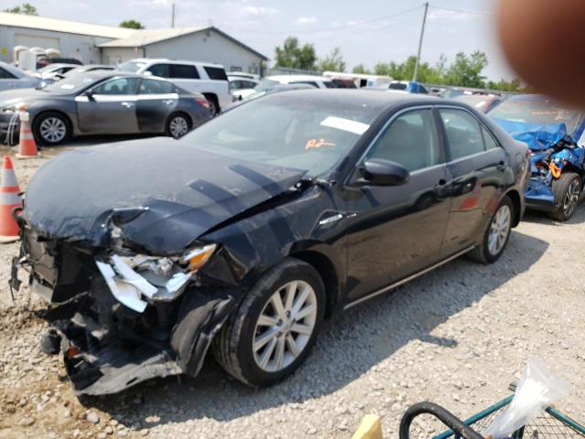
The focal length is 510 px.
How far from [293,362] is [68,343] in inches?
47.9

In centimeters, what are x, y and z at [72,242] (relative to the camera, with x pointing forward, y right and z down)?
(263, -113, 12)

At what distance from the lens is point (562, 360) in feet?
11.3

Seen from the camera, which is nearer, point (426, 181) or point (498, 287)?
point (426, 181)

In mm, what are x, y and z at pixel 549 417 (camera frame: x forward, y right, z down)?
(2777, 1397, 1074)

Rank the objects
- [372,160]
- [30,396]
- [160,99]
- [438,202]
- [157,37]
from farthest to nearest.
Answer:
[157,37]
[160,99]
[438,202]
[372,160]
[30,396]

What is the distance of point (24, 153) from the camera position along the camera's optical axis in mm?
8102

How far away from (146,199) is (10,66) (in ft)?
33.0

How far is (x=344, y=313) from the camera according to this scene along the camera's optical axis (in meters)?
3.75

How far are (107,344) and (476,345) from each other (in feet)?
7.82

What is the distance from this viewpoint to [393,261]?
3553 mm

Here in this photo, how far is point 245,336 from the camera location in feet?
8.58

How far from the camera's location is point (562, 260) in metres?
5.33

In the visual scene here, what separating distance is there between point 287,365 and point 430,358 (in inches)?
39.1

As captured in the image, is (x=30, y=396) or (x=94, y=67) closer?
(x=30, y=396)

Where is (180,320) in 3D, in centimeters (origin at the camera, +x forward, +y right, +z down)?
(252, -55, 50)

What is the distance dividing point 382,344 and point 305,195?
1153 millimetres

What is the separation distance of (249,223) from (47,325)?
156 cm

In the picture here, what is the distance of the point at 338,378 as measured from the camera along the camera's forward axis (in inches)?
117

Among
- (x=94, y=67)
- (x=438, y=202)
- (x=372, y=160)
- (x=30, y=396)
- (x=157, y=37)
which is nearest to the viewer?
(x=30, y=396)

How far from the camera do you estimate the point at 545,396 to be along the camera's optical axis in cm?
212

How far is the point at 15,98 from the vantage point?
29.7 ft

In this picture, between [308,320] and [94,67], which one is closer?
[308,320]
